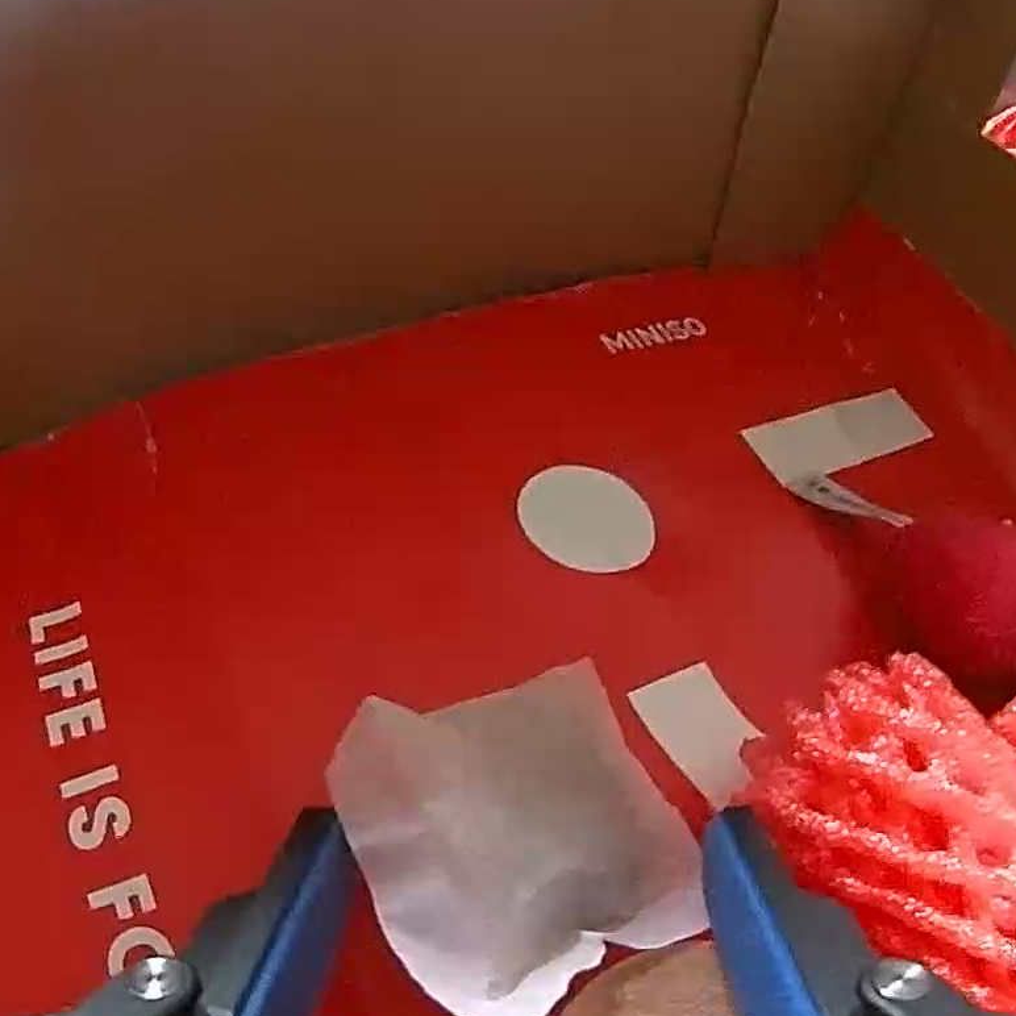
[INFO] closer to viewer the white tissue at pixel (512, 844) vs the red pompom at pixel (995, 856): The red pompom
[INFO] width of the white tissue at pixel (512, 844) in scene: 5 centimetres
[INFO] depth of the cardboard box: 14 centimetres
